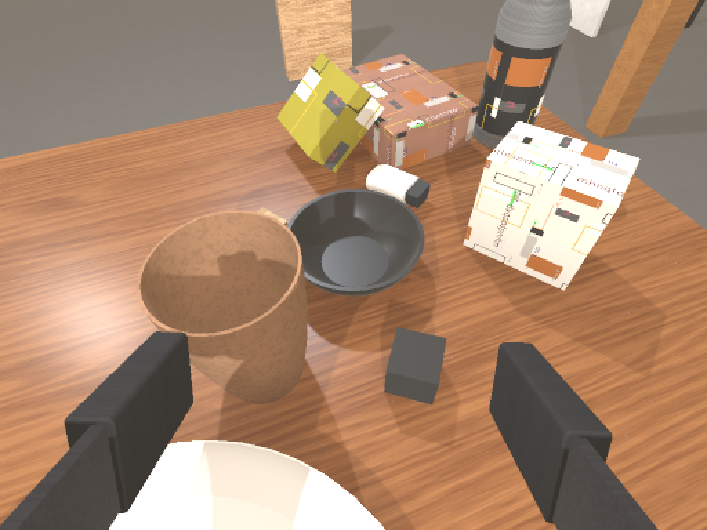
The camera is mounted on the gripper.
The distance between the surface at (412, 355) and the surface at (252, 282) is 10.2 cm.
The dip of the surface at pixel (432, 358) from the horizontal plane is 0 deg.
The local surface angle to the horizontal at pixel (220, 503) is 2 deg.
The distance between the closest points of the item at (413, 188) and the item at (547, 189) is 4.9 cm.
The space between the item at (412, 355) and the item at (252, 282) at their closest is 4.7 cm.
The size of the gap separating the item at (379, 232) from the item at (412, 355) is 2.9 cm.
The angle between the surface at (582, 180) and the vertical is 90 deg.
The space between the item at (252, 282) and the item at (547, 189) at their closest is 14.0 cm.
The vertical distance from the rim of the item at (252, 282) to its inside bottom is 9.6 cm.
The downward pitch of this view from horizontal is 50 deg.
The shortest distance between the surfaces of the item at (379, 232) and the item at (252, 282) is 2.3 cm.
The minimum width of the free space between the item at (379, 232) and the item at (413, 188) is 2.7 cm.
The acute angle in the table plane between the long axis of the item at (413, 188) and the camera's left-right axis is 36 deg.
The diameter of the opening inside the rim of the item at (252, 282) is 6.8 cm.
